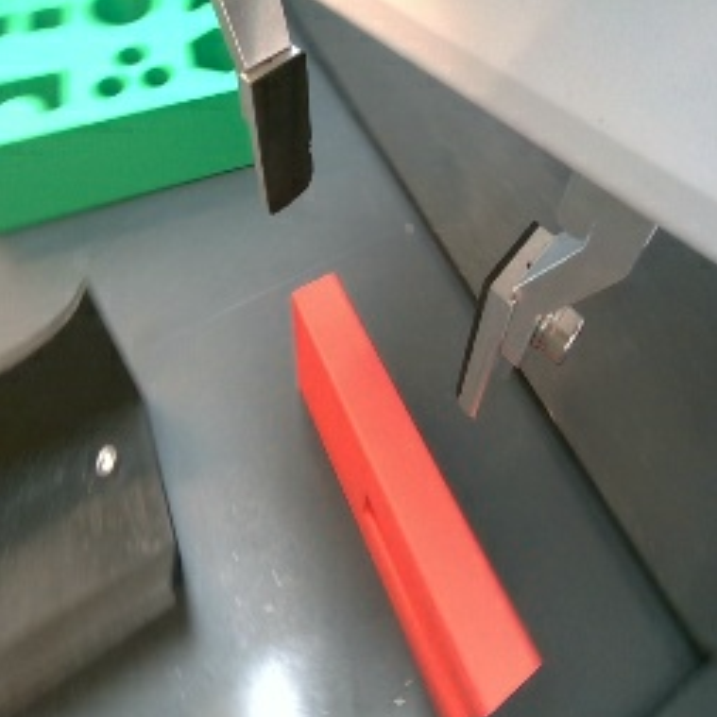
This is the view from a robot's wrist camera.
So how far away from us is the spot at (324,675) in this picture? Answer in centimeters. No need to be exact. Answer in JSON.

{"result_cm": 20}

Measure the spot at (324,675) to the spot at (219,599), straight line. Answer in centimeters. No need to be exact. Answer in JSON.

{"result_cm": 6}

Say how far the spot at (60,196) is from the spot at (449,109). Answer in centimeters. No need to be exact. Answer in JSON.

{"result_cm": 28}

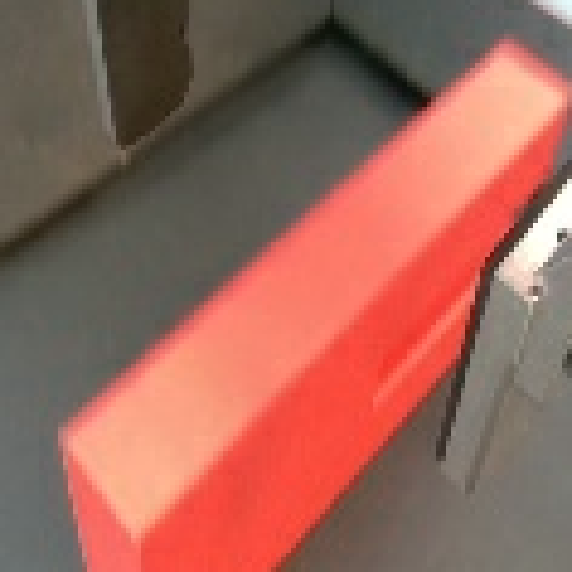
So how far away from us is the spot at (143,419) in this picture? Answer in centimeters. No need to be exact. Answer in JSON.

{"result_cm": 15}

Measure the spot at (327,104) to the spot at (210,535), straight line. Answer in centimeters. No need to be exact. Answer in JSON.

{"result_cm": 18}

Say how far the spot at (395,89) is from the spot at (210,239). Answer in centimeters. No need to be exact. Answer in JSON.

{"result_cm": 10}

